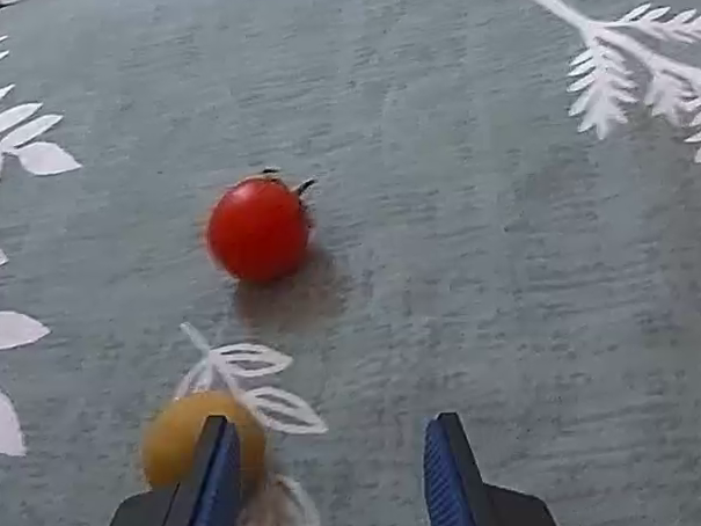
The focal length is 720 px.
[INFO] dist the red tomato seen at (257, 234) to the small yellow-brown fruit seen at (174, 432): 5.9 centimetres
[INFO] farther of the small yellow-brown fruit seen at (174, 432) and the red tomato seen at (257, 234): the red tomato
[INFO] width across the red tomato seen at (257, 234): 2.8 centimetres
